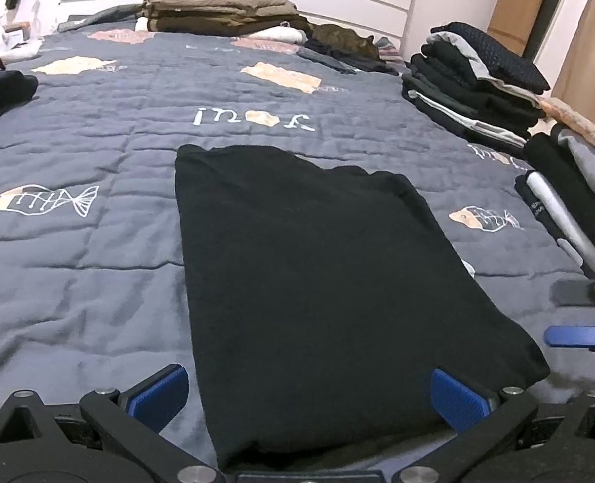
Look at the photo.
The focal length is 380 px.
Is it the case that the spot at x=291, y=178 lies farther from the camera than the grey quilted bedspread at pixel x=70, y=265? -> Yes.
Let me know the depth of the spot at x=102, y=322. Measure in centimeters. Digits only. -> 23.3
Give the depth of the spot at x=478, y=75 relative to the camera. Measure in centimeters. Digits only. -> 78.9
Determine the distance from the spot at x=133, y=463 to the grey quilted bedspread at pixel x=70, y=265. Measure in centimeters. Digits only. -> 25.8
